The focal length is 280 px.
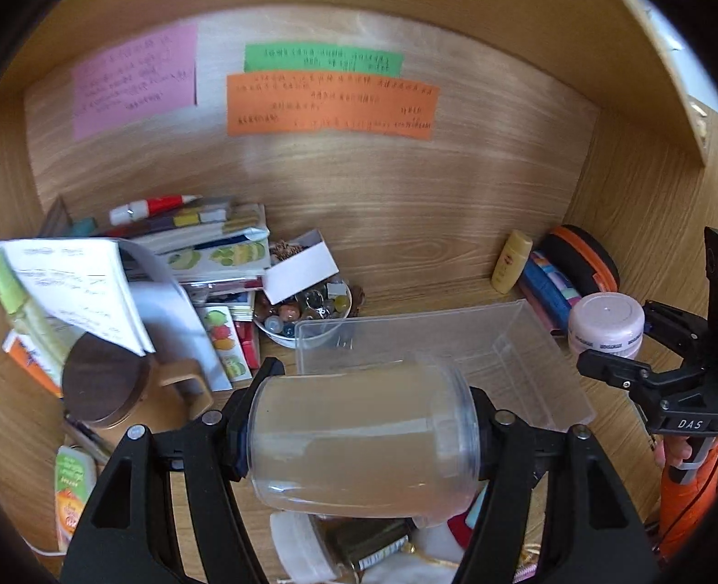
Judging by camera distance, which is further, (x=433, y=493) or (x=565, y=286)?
(x=565, y=286)

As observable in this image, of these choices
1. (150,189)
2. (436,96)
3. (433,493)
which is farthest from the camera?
(436,96)

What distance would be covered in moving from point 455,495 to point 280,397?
0.07 m

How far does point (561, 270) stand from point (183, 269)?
471 millimetres

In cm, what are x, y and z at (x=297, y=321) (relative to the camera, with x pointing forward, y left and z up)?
(27.1, 6.0, -2.9)

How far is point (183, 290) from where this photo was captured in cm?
17.1

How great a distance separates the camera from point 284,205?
0.910 ft

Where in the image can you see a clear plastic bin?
(534, 361)

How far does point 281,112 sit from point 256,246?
125mm

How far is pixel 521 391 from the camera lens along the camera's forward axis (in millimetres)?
277

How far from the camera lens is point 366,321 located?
0.26 meters

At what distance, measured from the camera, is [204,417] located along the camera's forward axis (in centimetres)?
7.6

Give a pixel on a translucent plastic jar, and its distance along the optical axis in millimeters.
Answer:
(368, 420), 77 millimeters

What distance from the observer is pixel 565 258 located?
0.34m

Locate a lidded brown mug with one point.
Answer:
(104, 383)

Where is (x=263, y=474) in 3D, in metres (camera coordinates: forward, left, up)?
(0.068, 0.028, -0.054)

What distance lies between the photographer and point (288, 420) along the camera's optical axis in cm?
7.8

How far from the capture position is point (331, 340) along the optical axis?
0.28 meters

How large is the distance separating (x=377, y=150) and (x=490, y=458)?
0.932ft

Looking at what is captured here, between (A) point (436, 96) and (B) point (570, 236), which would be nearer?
(A) point (436, 96)
